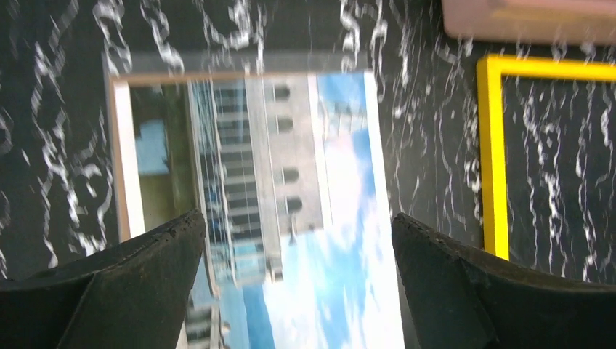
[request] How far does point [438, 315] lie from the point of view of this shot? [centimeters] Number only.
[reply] 9.8
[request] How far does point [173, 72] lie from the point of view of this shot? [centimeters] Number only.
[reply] 35.2
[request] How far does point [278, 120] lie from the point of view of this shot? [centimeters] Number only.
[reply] 37.2
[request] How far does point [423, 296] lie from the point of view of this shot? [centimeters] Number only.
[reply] 11.0
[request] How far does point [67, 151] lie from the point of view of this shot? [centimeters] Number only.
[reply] 32.6
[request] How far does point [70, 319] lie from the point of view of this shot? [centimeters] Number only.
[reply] 6.3
